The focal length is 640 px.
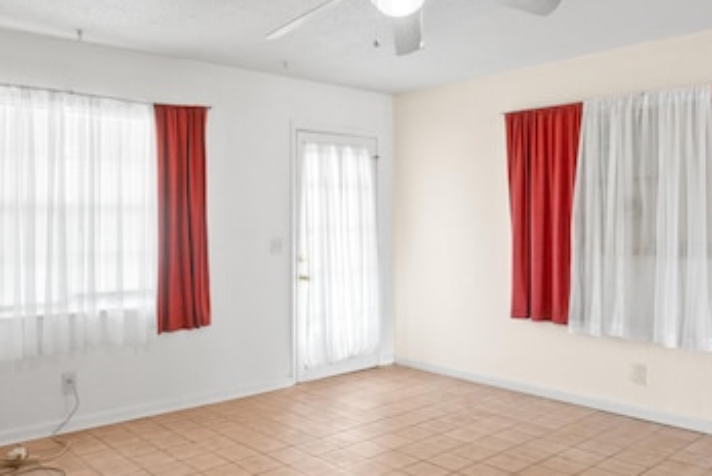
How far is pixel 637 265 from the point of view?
478 cm

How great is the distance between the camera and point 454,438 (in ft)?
13.8

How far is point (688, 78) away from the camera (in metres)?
4.61

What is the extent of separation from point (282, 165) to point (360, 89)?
1.19 metres

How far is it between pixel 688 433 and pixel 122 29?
4.54m

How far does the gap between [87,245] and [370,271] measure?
280 centimetres

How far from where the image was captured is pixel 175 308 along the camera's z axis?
15.0ft

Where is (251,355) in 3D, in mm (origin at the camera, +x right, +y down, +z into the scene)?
(-878, 983, 5169)

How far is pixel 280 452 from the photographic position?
3.83m

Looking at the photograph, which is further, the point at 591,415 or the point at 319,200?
the point at 319,200

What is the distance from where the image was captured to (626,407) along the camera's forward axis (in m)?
4.87

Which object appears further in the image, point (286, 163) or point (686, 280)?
point (286, 163)

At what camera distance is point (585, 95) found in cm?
511

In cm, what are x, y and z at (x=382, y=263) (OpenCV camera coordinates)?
(23, 26, 629)

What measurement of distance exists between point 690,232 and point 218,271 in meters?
3.30

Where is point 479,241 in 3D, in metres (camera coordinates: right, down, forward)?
(1.05, 0.04, 5.77)

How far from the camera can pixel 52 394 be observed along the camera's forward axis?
13.1 ft

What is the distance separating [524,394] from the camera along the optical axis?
5.37 meters

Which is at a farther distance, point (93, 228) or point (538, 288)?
point (538, 288)

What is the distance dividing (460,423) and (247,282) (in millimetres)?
1980

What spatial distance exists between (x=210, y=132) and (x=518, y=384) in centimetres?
326
